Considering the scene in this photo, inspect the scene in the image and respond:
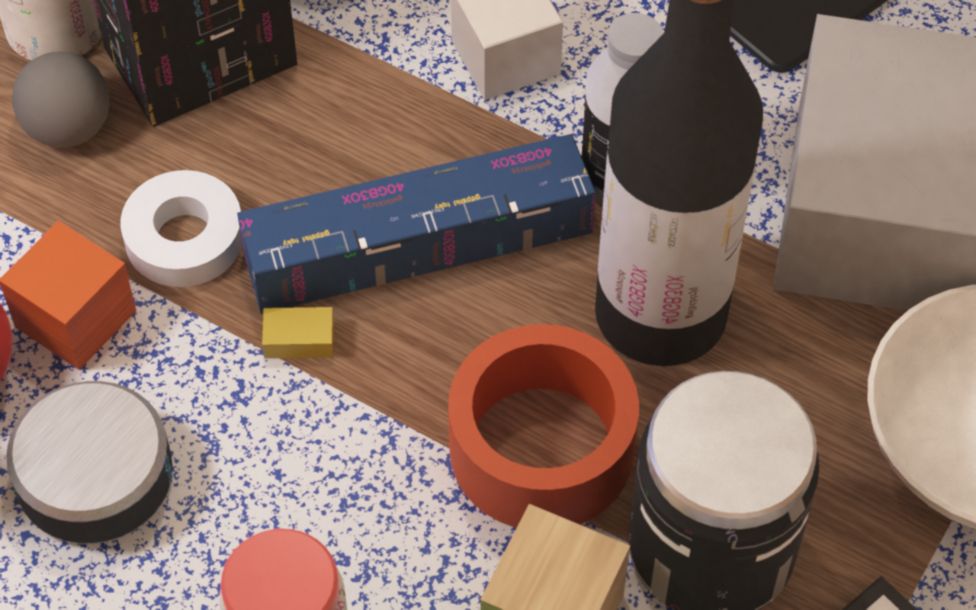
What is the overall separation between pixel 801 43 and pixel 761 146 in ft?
0.26

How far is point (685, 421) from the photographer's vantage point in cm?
106.5

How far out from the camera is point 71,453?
3.767ft

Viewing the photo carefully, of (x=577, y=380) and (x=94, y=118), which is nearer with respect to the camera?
(x=577, y=380)

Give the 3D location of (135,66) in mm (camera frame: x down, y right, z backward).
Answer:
(-140, -207, -1271)

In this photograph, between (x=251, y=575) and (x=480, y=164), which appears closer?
(x=251, y=575)

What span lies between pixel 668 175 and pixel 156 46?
346 mm

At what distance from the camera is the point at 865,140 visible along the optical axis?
1.20 metres

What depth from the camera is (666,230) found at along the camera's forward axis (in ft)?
3.63

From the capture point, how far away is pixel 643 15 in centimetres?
118.6

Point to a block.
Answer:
(68, 294)

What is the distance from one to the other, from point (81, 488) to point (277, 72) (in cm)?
31.8

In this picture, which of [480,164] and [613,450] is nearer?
[613,450]

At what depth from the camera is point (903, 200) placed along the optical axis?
1.18 meters

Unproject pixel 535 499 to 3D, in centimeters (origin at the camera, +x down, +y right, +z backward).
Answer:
(10.1, 2.5, -113.2)

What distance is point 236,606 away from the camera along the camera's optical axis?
3.369 ft

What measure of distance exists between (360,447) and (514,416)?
3.42 inches

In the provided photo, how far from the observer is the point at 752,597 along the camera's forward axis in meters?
1.11
